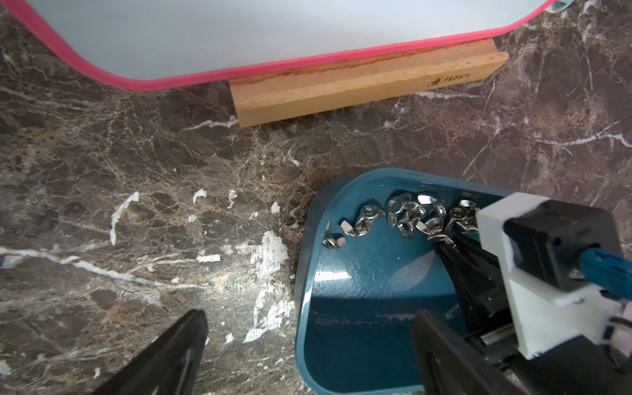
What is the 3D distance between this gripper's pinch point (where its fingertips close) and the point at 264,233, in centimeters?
10.8

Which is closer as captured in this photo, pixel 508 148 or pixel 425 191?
pixel 425 191

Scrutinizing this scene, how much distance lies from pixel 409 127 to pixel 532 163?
0.586 ft

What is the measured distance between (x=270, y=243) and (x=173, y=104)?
4.91 inches

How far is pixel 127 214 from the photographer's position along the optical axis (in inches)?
6.46

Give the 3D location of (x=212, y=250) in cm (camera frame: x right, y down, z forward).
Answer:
(-8.1, 4.2, 18.5)

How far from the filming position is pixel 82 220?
15.8 cm

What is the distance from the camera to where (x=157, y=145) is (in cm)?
16.1

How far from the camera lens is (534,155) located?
0.854 ft

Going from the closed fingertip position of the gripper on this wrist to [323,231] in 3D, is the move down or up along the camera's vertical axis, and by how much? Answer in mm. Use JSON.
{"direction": "up", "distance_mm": 31}

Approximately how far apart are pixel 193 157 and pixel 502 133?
31.2 centimetres

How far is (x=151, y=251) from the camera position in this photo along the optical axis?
0.173 meters

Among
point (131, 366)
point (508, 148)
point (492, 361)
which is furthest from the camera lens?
point (508, 148)

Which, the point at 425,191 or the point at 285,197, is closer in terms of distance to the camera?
the point at 285,197

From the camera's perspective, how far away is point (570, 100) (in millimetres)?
259

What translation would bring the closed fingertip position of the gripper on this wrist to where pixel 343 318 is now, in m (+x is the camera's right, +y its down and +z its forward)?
(0.036, 0.066, 0.131)

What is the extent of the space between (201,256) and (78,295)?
0.089 metres

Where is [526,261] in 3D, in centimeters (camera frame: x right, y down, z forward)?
(12.0, 3.3, 12.2)

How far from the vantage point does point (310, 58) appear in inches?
4.84

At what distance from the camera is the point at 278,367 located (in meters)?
0.222

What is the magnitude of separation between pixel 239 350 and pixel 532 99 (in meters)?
0.394

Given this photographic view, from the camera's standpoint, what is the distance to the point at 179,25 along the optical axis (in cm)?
8.8

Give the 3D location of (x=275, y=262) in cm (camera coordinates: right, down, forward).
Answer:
(-3.0, 5.5, 20.1)

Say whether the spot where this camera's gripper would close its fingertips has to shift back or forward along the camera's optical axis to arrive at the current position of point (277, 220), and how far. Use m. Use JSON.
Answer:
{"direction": "forward", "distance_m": 0.100}

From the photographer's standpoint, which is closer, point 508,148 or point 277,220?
point 277,220

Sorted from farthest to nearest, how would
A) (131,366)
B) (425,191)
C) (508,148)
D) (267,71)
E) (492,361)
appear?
(508,148) → (425,191) → (492,361) → (267,71) → (131,366)
